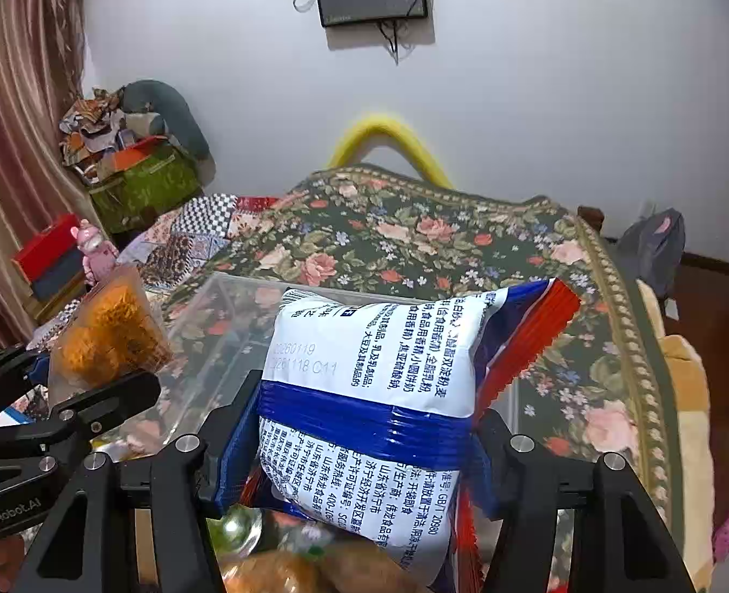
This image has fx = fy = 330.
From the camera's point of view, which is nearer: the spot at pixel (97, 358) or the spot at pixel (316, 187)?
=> the spot at pixel (97, 358)
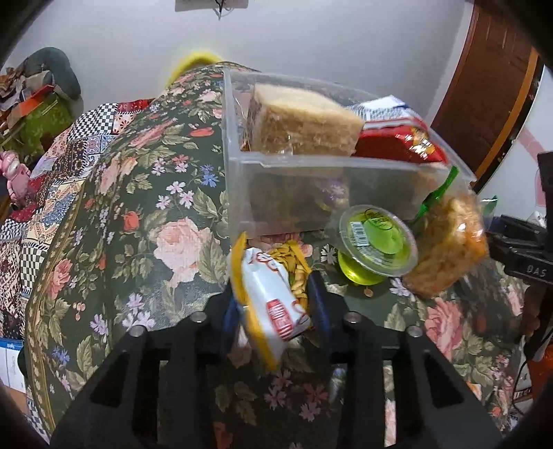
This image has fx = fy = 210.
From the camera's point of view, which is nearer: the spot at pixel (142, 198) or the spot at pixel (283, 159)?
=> the spot at pixel (283, 159)
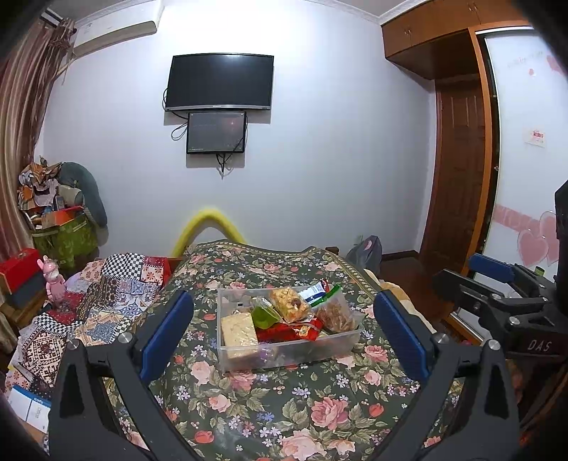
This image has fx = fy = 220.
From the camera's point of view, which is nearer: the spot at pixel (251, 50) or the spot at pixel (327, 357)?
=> the spot at pixel (327, 357)
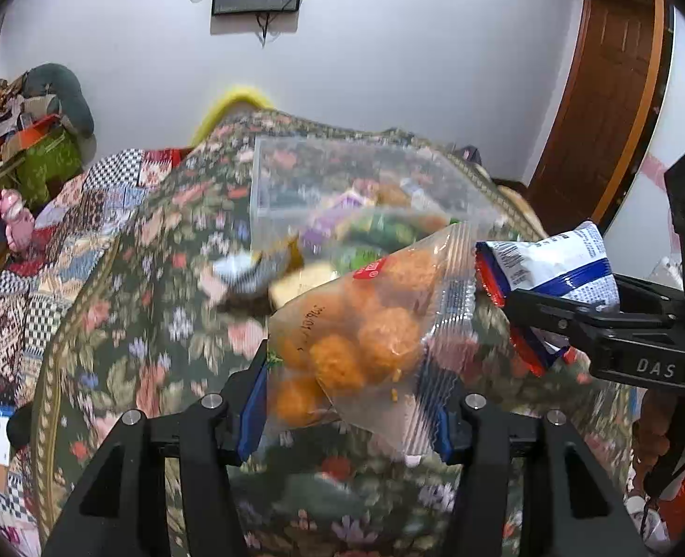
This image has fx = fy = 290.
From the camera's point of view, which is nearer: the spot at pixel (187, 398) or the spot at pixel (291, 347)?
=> the spot at pixel (291, 347)
